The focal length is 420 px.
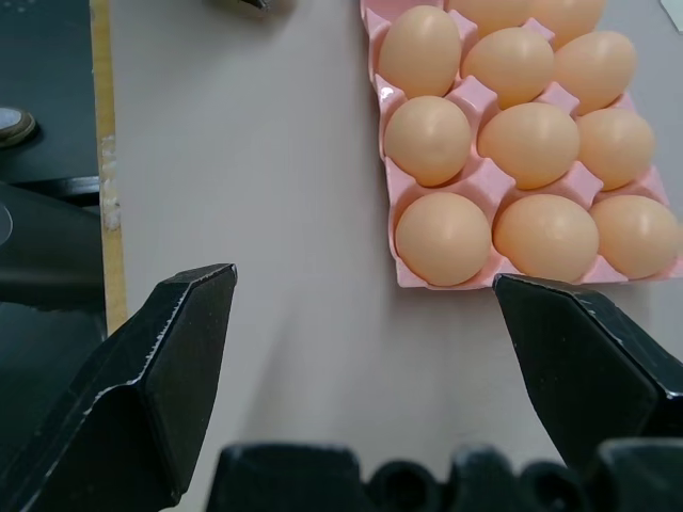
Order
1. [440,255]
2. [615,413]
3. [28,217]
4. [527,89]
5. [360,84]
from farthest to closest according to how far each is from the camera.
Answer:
[28,217] → [360,84] → [527,89] → [440,255] → [615,413]

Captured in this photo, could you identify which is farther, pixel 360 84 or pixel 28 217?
pixel 28 217

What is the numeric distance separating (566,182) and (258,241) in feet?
0.47

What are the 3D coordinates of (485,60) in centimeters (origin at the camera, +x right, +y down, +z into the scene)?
(7.3, -9.6, 20.5)

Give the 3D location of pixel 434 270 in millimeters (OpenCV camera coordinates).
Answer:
(39, 6, 168)

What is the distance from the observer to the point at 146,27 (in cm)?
23.8

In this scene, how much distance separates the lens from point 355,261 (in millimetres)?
197

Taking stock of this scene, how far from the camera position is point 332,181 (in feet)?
0.70

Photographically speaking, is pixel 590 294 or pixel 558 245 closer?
pixel 590 294

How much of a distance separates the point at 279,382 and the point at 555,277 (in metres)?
0.12

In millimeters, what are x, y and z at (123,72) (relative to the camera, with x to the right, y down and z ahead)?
(-114, -99, 225)

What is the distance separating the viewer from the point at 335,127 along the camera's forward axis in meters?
0.23

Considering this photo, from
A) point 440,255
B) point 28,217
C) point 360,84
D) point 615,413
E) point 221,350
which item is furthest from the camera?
point 28,217

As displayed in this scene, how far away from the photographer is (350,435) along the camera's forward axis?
166 millimetres

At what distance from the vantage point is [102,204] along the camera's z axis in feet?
0.64

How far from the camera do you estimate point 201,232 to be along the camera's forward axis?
0.20 metres

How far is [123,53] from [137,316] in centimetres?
22.0

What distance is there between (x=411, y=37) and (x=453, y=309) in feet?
0.43

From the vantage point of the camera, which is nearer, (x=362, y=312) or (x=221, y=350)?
(x=221, y=350)

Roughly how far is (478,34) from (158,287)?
0.742 feet

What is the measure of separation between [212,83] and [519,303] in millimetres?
203

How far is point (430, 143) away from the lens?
181mm

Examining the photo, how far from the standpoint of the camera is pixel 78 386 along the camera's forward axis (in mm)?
55
